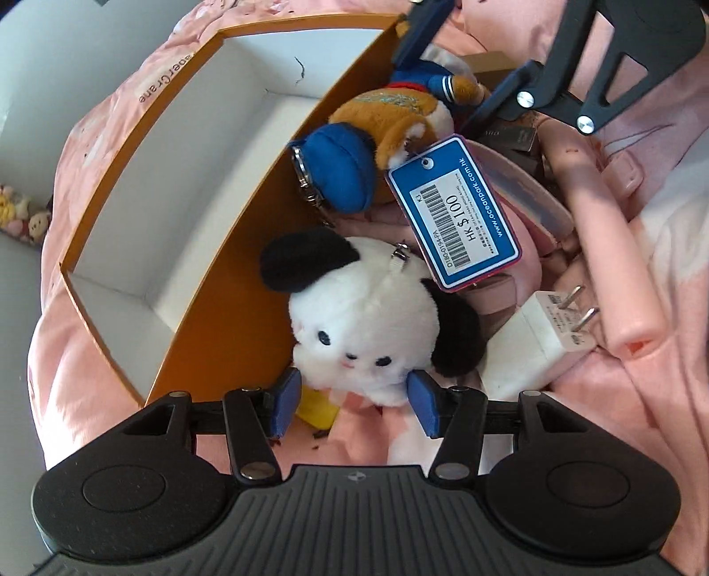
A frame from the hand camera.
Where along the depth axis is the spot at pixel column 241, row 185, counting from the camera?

12.0 inches

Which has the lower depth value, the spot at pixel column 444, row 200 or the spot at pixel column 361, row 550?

the spot at pixel column 361, row 550

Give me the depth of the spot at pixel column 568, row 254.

6.3 inches

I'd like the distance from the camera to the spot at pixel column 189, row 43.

21.2 inches

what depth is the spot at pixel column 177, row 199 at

11.7 inches

